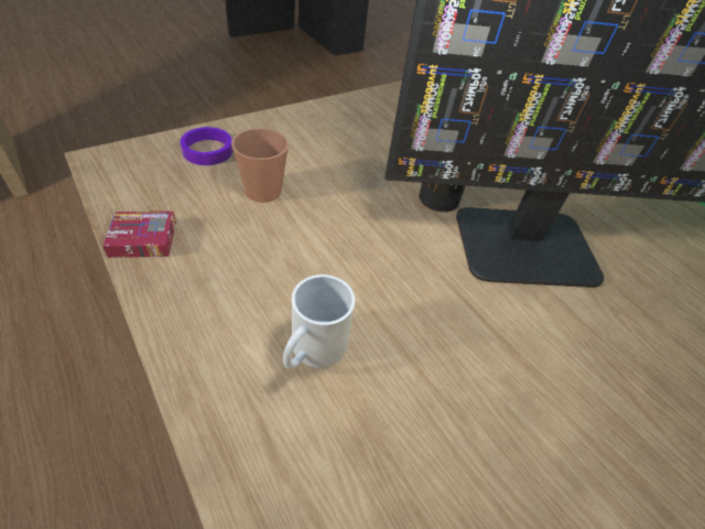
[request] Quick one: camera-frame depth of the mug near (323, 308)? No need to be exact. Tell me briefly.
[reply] Approximately 60 centimetres.
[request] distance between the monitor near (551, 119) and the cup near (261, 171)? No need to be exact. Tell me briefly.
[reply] About 42 centimetres, straight-line.
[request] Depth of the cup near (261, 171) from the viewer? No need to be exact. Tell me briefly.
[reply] The camera is 72 centimetres from the cup near (261, 171).
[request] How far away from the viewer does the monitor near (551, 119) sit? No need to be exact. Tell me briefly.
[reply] 58 centimetres from the camera.
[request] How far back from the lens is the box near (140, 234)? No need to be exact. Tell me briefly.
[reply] I'd estimate 67 centimetres.
